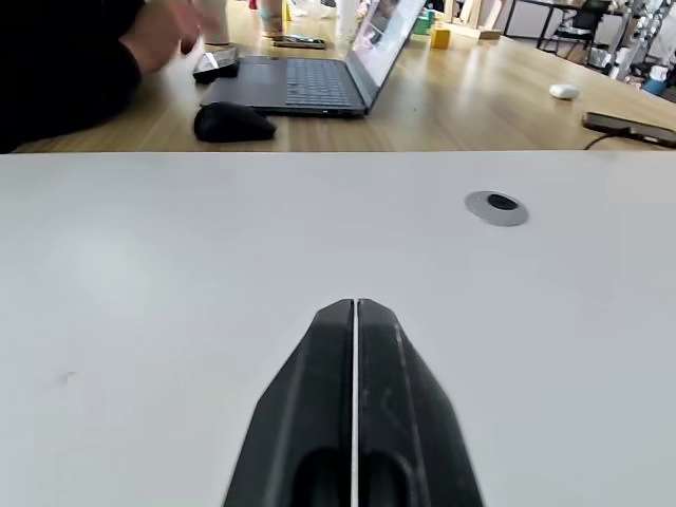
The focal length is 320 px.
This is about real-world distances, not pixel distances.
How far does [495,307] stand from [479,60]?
0.780 metres

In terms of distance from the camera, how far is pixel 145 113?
410 mm

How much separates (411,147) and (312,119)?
144 mm

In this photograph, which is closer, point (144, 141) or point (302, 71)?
point (144, 141)

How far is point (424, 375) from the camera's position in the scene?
0.067m

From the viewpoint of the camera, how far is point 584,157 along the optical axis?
1.287ft

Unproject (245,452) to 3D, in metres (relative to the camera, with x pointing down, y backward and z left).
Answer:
(0.031, -0.057, 0.017)

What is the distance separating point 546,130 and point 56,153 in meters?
0.611

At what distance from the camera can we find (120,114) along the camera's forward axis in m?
0.403

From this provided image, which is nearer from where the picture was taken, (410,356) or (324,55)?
(410,356)

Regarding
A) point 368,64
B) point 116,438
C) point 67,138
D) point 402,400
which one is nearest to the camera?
point 402,400

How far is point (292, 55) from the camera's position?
25.84 inches

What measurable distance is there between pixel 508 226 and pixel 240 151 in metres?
0.288

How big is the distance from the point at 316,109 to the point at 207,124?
154 mm

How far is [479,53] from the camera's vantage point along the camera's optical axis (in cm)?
80.5

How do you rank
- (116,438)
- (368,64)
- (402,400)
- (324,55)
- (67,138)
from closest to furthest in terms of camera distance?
(402,400)
(116,438)
(67,138)
(368,64)
(324,55)

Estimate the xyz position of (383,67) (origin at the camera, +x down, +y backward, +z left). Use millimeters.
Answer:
(-267, -410, -52)

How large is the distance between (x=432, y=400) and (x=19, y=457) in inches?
7.43

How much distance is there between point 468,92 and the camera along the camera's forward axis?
577mm

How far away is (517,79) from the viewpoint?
65.6 centimetres

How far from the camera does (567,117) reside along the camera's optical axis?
1.680 ft

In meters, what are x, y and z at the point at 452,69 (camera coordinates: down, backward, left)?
(-0.445, -0.690, -0.235)
